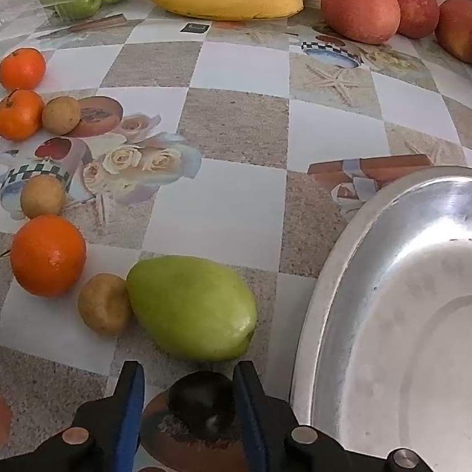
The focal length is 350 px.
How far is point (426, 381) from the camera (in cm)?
12.9
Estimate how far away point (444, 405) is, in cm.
12.4
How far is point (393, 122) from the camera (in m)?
0.18
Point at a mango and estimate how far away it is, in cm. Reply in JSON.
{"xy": [193, 305], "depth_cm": 11.9}
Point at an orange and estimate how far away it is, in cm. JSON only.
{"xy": [46, 247], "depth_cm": 13.6}
